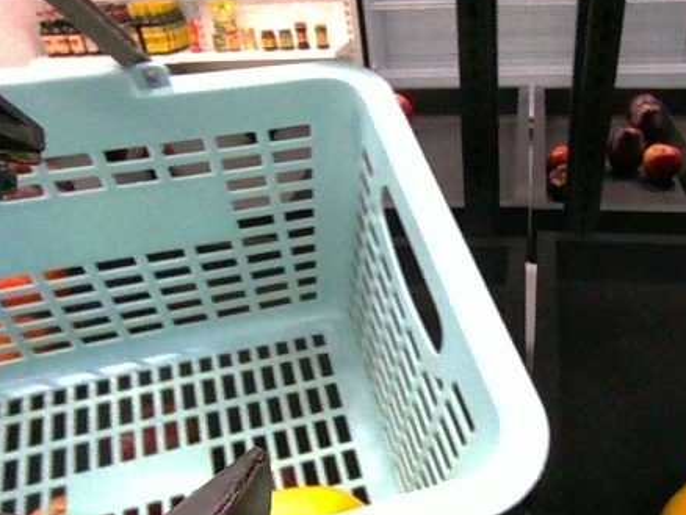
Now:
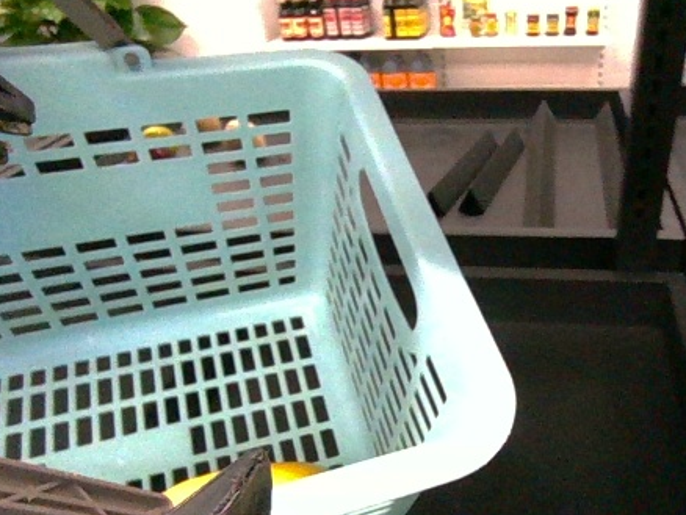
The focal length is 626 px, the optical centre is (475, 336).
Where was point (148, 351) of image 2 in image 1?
[168, 369]
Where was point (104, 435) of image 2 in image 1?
[125, 456]
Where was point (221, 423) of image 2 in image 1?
[242, 444]
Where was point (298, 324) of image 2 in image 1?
[320, 341]
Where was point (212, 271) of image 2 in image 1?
[232, 288]
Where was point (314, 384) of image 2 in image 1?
[335, 403]
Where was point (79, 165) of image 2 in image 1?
[98, 183]
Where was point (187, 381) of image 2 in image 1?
[207, 400]
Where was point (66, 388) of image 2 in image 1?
[87, 408]
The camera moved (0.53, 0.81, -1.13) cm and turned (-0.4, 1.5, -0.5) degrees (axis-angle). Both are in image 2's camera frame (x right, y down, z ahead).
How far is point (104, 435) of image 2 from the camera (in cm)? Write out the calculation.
In image 1: (125, 456)
Lens distortion: small
With the camera's turn undone = (125, 456) rotated by (0.4, -1.5, 0.5) degrees = (103, 450)
Parallax in y = 450 - 435 = 15 px
Pixels from centre = 450 - 336 = 114 px
Depth = (focal length * move down - pixels from centre * move ahead) / parallax = (626 * 0.81 - 114 * (-1.13)) / 15 = (507.06 - (-128.82)) / 15 = 635.88 / 15 = 42.4 cm
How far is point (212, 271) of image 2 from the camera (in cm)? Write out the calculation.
In image 1: (232, 288)
Lens distortion: small
With the camera's turn undone = (232, 288) rotated by (0.4, -1.5, 0.5) degrees = (213, 281)
Parallax in y = 281 - 271 = 10 px
Pixels from centre = 281 - 336 = -55 px
Depth = (focal length * move down - pixels from centre * move ahead) / parallax = (626 * 0.81 - (-55) * (-1.13)) / 10 = (507.06 - 62.15) / 10 = 444.91 / 10 = 44.5 cm
